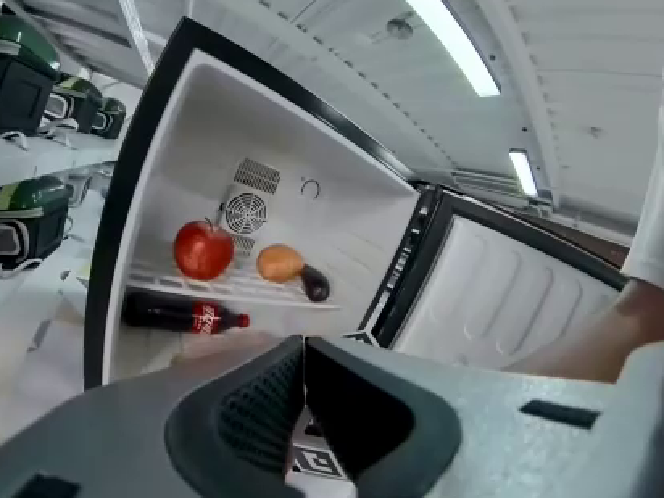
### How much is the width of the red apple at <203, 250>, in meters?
Approximately 0.075 m.

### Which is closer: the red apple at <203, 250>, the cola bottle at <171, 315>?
The red apple.

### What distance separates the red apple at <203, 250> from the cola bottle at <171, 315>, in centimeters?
Approximately 19.3 cm.

